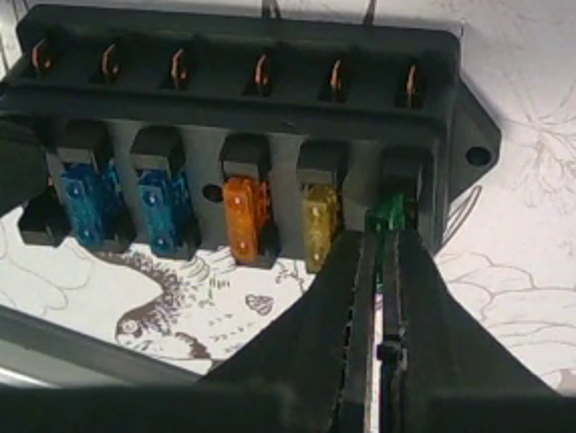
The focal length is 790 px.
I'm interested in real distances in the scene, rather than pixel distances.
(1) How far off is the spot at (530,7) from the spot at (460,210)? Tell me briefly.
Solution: Around 5.7 cm.
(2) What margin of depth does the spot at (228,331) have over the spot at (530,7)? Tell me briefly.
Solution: The spot at (228,331) sits 9.4 cm further back.
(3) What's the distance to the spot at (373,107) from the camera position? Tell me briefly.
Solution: About 15.2 cm.
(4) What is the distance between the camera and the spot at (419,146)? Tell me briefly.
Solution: Roughly 14.7 cm.
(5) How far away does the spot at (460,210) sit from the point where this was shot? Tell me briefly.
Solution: Roughly 19.1 cm from the viewpoint.
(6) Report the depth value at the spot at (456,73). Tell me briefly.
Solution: About 15.5 cm.
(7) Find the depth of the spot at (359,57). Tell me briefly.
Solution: Estimated at 15.8 cm.
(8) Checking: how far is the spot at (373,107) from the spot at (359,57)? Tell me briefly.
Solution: Roughly 1.3 cm.
